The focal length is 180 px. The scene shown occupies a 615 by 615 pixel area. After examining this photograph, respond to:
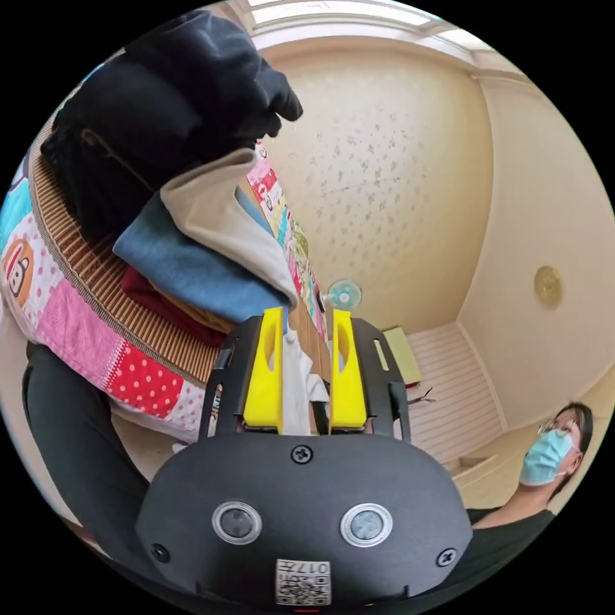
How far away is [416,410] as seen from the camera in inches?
119.00

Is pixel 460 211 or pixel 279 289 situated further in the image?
pixel 460 211

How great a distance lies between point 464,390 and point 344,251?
12.637ft

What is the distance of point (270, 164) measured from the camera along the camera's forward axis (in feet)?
5.545

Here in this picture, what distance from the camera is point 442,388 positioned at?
306.9 centimetres

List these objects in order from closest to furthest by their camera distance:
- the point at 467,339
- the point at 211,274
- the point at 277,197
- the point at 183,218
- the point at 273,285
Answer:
the point at 183,218
the point at 211,274
the point at 273,285
the point at 277,197
the point at 467,339

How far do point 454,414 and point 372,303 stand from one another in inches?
117.00

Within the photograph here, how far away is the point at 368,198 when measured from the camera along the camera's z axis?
6.711 ft

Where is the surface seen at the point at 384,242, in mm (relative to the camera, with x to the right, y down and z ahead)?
(1126, -1083, 2508)

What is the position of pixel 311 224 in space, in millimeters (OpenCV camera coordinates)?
(13, -1221, 2316)

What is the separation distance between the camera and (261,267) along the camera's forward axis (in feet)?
1.277

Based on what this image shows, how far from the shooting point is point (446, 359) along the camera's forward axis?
11.115ft

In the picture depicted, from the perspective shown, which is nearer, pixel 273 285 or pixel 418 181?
pixel 273 285

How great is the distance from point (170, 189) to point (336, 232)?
8.221 ft

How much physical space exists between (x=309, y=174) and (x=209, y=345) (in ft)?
7.374

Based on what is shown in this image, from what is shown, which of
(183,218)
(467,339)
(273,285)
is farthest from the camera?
(467,339)

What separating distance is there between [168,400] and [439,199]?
3328 millimetres

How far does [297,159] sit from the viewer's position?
168.8 cm

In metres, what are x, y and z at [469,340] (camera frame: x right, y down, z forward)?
(3.869, 0.651, 3.390)

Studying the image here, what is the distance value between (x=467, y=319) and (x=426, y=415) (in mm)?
2444

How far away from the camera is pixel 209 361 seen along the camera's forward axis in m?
0.469

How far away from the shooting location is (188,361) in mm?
393
